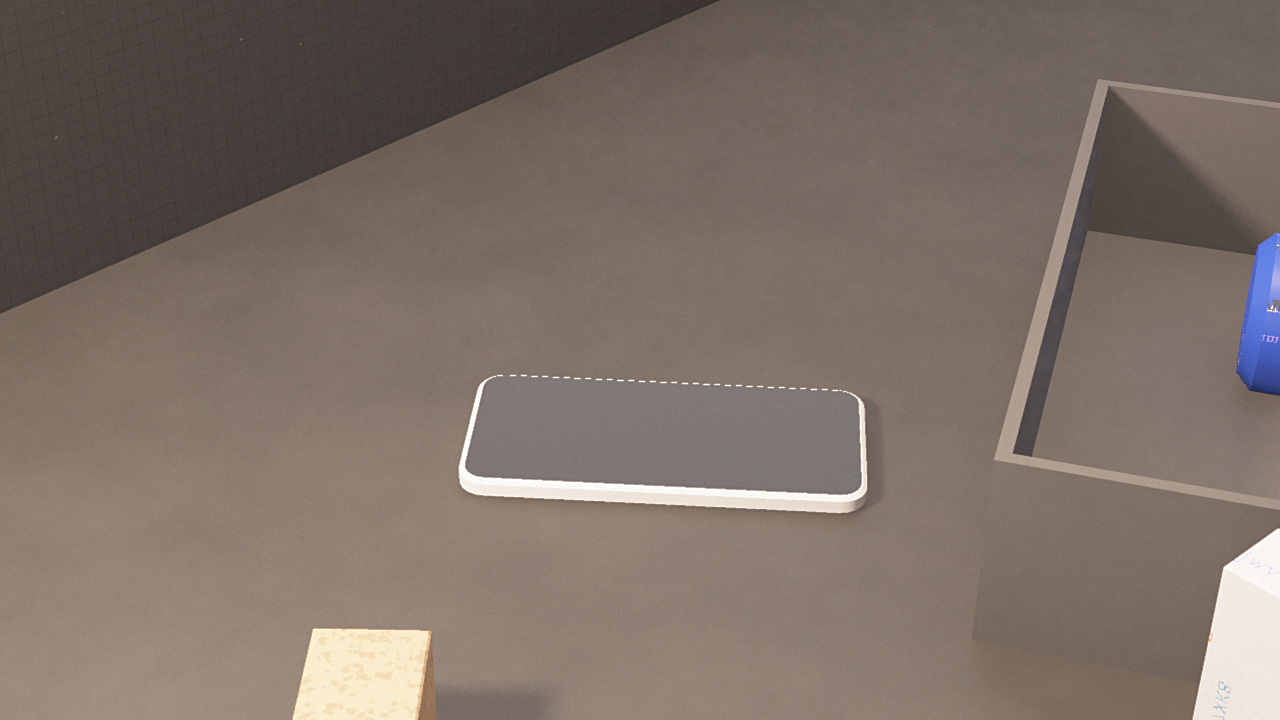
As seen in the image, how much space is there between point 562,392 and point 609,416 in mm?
25

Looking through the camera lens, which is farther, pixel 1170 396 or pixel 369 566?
pixel 1170 396

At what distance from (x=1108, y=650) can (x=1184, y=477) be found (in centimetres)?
11.5

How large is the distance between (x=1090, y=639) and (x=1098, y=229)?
11.67 inches

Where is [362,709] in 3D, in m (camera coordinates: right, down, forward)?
(-0.081, 0.103, 0.615)

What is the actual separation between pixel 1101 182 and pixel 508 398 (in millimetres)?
297

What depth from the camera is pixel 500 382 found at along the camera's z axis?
0.828m

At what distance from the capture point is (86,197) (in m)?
1.044

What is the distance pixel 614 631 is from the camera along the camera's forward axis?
714 mm

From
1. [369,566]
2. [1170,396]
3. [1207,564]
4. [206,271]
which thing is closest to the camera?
[1207,564]

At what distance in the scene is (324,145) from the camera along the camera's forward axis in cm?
115.3

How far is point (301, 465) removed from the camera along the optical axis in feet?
2.605

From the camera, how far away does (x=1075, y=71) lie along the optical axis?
1.098 m

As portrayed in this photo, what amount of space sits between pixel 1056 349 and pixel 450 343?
248mm

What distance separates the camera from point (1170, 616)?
684mm

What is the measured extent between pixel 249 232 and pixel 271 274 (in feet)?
0.132

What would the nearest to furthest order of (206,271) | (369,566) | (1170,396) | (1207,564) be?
(1207,564), (369,566), (1170,396), (206,271)

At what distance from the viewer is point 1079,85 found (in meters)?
1.084

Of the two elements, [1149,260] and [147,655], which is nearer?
[147,655]

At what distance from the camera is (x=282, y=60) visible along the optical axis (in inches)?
43.56

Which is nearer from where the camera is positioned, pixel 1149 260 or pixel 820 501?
pixel 820 501

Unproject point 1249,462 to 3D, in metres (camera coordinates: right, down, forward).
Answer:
(0.232, 0.039, 0.797)

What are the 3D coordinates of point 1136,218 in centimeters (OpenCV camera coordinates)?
(22.2, -6.3, 93.8)
